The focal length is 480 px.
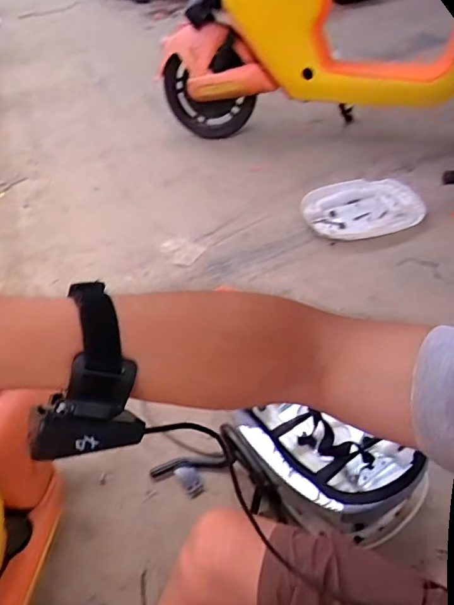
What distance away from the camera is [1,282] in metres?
1.47

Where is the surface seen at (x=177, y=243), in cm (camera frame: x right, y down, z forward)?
(-15.1, -18.0, 148.0)

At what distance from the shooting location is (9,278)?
1.46m

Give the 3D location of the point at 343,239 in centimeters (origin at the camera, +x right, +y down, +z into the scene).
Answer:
(35.0, -18.9, 144.6)

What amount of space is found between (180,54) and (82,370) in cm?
184.6

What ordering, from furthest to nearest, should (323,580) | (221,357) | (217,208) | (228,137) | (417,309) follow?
(228,137)
(217,208)
(417,309)
(323,580)
(221,357)

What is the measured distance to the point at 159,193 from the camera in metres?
1.77

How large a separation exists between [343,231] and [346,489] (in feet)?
2.81

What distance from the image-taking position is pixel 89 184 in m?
1.74

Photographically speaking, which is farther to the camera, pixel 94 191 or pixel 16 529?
pixel 94 191

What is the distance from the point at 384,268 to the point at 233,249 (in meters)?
0.44

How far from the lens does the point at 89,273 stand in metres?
1.43

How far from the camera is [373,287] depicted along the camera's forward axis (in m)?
1.30

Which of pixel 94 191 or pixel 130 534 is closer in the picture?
pixel 130 534

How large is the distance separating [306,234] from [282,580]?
3.602 ft

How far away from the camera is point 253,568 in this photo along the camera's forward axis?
52.0 centimetres

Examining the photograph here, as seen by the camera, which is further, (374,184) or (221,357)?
(374,184)

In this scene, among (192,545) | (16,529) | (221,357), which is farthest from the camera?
(16,529)

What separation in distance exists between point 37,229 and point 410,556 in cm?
136.2

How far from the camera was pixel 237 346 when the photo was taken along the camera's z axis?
0.30 m

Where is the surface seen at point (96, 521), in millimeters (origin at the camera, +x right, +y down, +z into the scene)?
(-242, 406, 896)

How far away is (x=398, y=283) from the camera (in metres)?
1.30

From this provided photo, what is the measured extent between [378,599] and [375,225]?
3.716 feet
